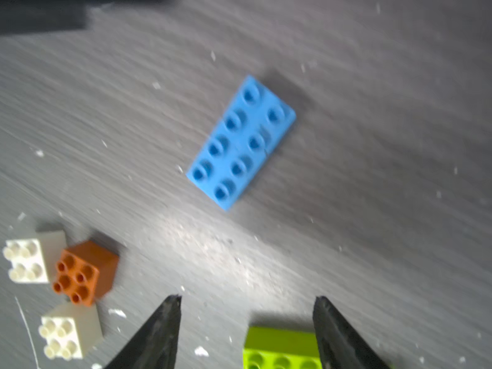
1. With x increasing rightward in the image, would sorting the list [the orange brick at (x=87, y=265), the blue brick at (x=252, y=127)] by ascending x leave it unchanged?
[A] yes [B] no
[A]
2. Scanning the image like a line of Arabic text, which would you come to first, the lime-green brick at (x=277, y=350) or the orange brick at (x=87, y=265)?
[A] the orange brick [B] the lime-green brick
[B]
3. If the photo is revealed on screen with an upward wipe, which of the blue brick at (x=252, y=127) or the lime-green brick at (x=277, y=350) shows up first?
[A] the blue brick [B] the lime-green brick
[B]
